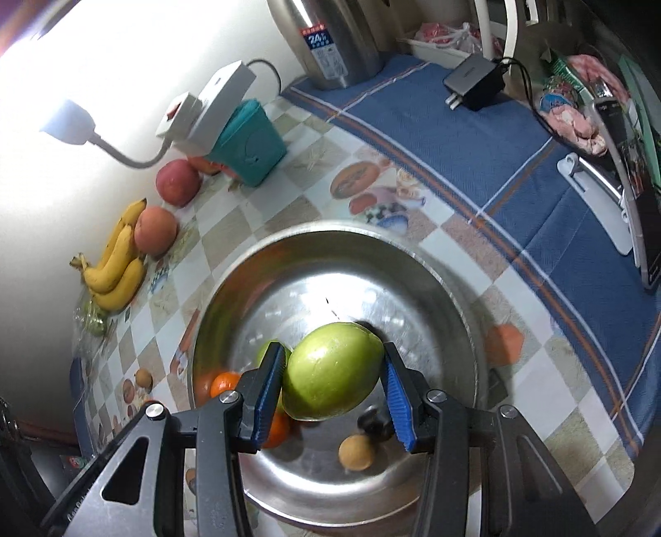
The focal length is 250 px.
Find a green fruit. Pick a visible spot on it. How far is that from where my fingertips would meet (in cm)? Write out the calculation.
Where the fingertips would meet: at (331, 354), depth ≈ 12.9 cm
Green fruit: at (334, 368), depth ≈ 9.1 cm
Forward = object depth - fingertip depth = 9.1 - 12.9 = -3.8 cm
Right of the fingertips ≈ 0.1 cm
Down from the fingertips ≈ -0.5 cm
Total distance = sqrt(forward^2 + right^2 + down^2) = sqrt((-3.8)^2 + 0.1^2 + (-0.5)^2) = 3.8 cm
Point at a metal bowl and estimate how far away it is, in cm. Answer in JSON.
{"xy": [308, 276], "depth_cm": 21.2}
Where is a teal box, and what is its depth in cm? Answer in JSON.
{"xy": [248, 144], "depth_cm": 23.7}
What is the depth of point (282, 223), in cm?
24.6
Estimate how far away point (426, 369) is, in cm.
15.8
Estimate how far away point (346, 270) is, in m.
0.199
